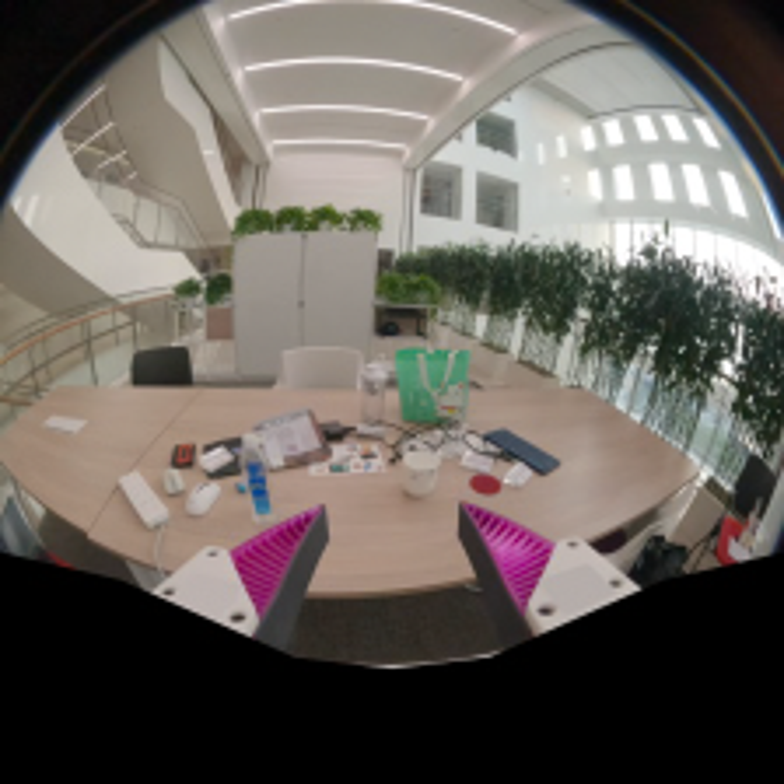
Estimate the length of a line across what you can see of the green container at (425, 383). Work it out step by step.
Actual span: about 23.7 cm
Opposite edges: (400, 386), (467, 386)
Apparent span = 467 - 400 = 67 px
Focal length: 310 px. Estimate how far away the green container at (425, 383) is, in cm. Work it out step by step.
Depth = focal length * actual span / apparent span = 310 * 23.7 / 67 = 109.7 cm
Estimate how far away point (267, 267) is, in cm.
284.3
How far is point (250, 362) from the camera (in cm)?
312.6
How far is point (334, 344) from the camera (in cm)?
329.1
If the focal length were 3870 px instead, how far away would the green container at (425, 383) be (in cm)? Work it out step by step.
Depth = focal length * actual span / apparent span = 3870 * 23.7 / 67 = 1368.9 cm
